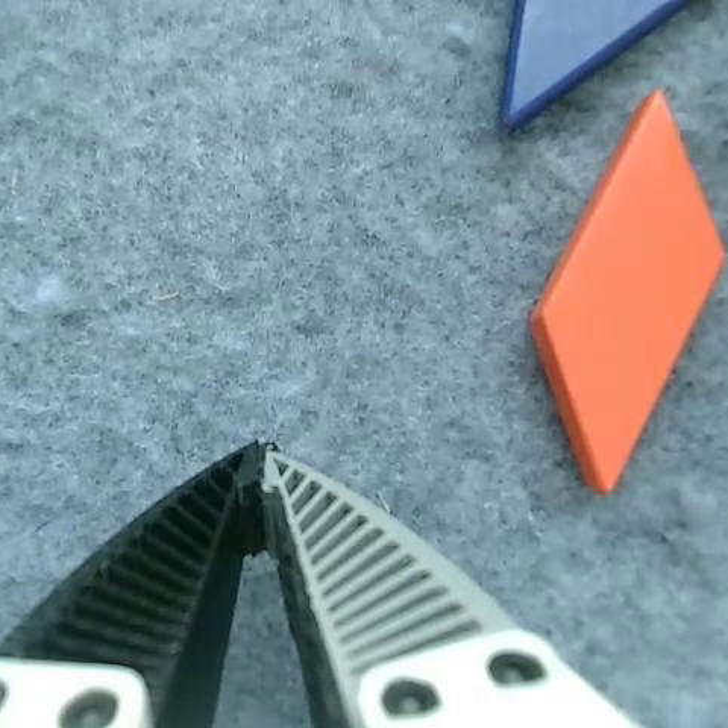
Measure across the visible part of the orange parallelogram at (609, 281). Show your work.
Physical span ≈ 2.6 cm
Opposite edges: (562, 258), (693, 323)
Span in pixels = √((693 − 562)² + (323 − 258)²) = 146 px
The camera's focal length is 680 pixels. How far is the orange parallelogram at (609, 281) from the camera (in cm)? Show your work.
Depth = focal length × physical span / span in pixels = 680 × 2.6 / 146 = 12.1 cm
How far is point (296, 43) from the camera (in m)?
0.141
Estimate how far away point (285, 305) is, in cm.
13.6
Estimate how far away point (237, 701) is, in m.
0.130
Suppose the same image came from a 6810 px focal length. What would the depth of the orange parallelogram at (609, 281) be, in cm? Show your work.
Depth = focal length × physical span / span in pixels = 6810 × 2.6 / 146 = 121.3 cm
